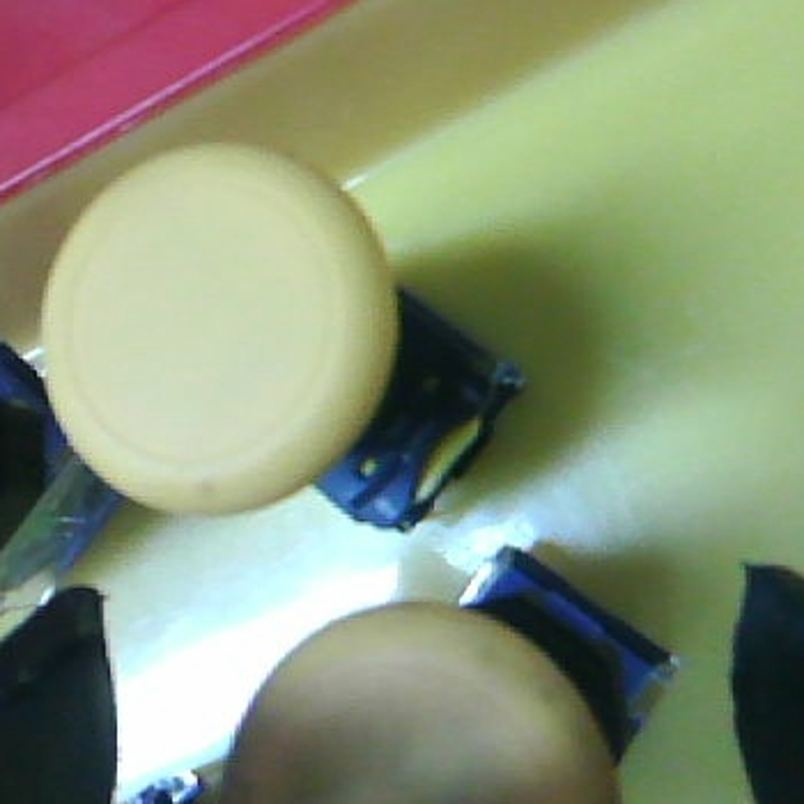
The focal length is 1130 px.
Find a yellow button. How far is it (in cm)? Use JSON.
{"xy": [221, 295], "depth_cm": 11.3}
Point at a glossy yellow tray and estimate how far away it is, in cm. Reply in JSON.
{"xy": [761, 134], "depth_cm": 18.1}
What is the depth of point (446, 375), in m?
0.146
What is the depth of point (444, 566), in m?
0.184
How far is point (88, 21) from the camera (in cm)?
21.4
